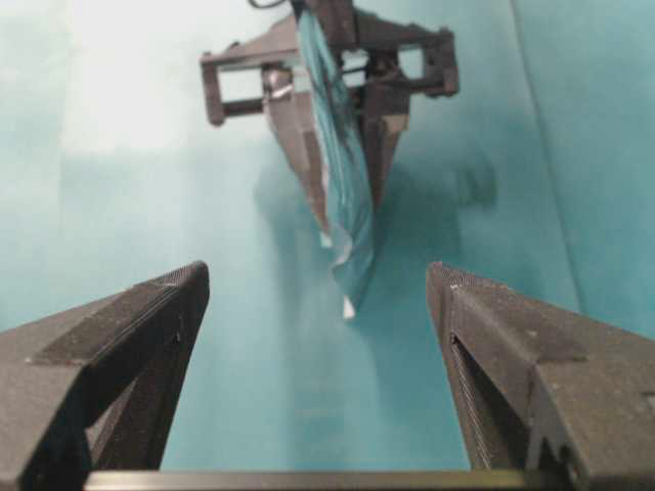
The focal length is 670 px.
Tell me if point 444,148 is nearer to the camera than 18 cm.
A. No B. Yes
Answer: A.
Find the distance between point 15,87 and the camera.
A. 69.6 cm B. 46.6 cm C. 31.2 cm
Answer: B.
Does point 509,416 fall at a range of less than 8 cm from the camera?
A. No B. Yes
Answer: A.
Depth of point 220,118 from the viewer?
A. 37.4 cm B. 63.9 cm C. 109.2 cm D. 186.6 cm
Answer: A.
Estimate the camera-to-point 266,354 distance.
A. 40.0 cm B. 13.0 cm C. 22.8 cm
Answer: A.
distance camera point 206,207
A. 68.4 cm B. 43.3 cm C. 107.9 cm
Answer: B.
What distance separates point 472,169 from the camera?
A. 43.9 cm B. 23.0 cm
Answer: A.
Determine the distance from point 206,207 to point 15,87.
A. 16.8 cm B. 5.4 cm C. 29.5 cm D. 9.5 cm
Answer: A.
